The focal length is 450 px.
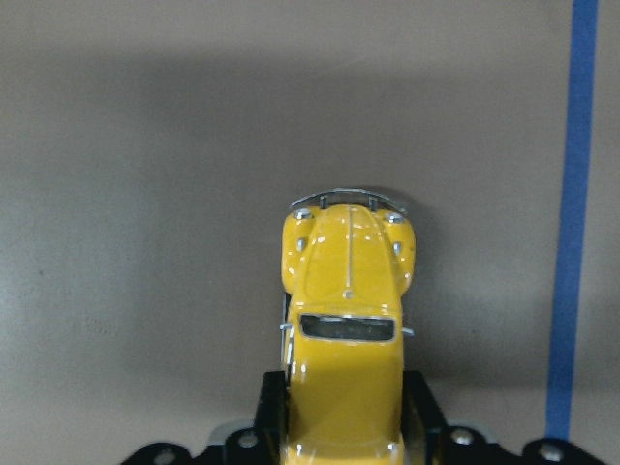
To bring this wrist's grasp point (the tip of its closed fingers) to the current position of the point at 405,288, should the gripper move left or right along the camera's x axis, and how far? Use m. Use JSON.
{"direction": "right", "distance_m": 0.020}

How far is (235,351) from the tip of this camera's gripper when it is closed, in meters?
0.051

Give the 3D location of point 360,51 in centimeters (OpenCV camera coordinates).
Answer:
(1.9, -7.2, 17.9)

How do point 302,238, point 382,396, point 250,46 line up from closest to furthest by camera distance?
point 382,396
point 302,238
point 250,46

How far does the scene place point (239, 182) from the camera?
0.181 metres

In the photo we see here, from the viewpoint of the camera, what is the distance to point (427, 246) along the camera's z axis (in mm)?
181

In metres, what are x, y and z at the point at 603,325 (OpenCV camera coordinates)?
(0.117, 0.038, 0.182)

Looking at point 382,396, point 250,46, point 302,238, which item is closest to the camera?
point 382,396

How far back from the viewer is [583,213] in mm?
180

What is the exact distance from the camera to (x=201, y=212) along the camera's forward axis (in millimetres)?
182

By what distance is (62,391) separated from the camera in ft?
0.606

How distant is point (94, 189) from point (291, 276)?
0.299 ft

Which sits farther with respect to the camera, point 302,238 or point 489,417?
point 489,417

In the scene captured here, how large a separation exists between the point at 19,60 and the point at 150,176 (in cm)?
7.1

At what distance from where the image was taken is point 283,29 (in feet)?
0.588

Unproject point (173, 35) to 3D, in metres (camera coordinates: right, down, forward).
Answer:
(-0.056, -0.079, 0.180)

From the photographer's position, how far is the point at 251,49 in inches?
7.07

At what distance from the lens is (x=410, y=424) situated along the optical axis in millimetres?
140

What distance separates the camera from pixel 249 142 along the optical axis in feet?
0.593

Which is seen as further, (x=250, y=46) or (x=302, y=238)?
(x=250, y=46)

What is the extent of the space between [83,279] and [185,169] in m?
0.062

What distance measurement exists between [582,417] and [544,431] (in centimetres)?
1.7

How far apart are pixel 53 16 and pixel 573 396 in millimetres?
262

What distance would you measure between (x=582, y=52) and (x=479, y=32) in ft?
0.139

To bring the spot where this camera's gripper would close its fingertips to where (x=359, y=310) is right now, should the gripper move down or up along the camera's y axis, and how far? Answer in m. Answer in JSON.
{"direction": "up", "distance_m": 0.033}

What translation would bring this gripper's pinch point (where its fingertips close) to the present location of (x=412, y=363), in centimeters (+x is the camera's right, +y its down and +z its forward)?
(2.8, -0.5, 2.3)

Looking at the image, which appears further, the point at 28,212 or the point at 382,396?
the point at 28,212
